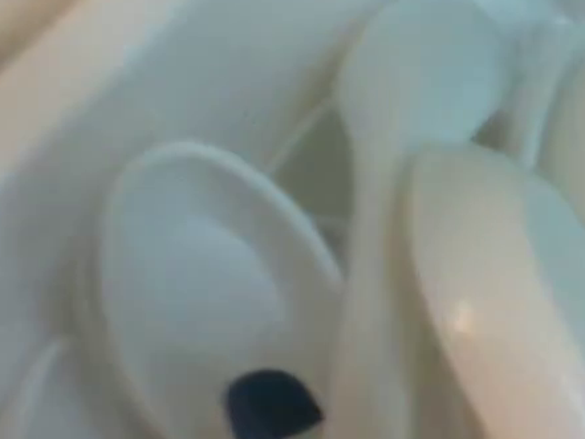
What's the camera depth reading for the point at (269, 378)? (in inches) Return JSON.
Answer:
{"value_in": 7.8}
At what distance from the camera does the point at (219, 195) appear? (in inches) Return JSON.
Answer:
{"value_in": 8.3}
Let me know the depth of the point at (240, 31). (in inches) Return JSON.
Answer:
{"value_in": 8.9}
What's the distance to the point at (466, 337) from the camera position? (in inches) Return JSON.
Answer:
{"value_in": 7.2}
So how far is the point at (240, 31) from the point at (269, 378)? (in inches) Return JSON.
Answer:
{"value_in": 2.7}
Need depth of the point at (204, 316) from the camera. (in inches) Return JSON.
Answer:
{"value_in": 8.0}
